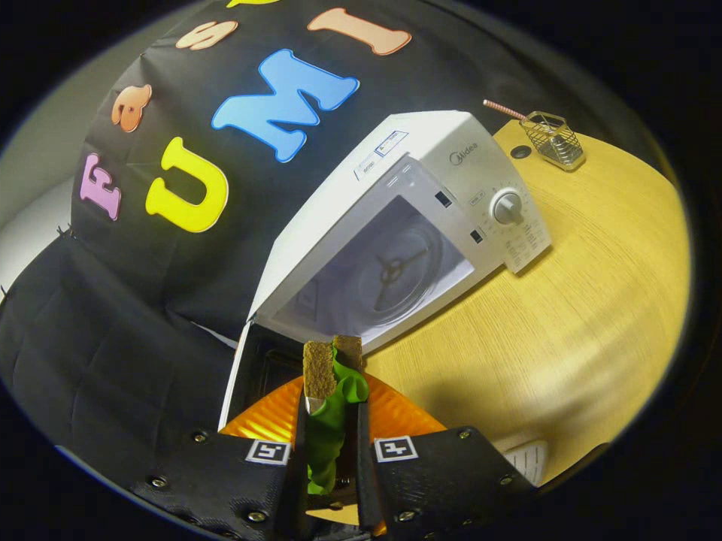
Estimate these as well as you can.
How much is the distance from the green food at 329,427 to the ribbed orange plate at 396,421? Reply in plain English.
Close to 1.1 in.
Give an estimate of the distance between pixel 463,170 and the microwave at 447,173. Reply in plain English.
Around 0.7 in, point to point.
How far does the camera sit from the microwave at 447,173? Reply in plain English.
7.7 in, roughly.
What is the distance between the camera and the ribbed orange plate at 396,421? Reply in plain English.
Maybe 3.3 in.
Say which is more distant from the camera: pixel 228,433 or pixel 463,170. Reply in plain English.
pixel 463,170
